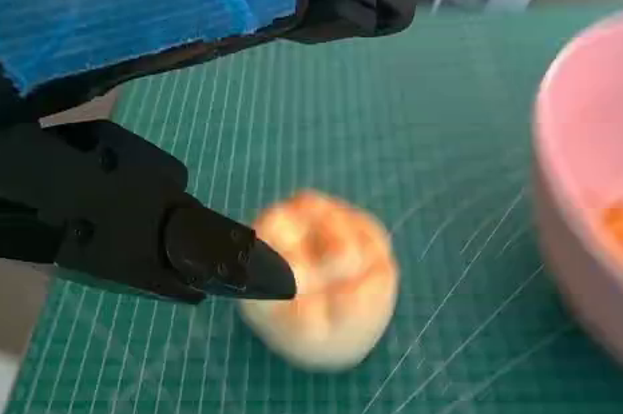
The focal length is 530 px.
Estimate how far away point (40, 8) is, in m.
0.054
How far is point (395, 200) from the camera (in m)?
0.301
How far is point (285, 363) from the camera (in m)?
0.240
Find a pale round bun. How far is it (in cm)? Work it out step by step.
Position in the image: (334, 246)
Edge pixels: (307, 368), (336, 199)
Apparent size = √((336 - 307)² + (368 - 199)²) = 171 px
True size ≈ 7.4 cm
Depth = focal length × true size / apparent size = 530 × 7.4 / 171 = 22.9 cm
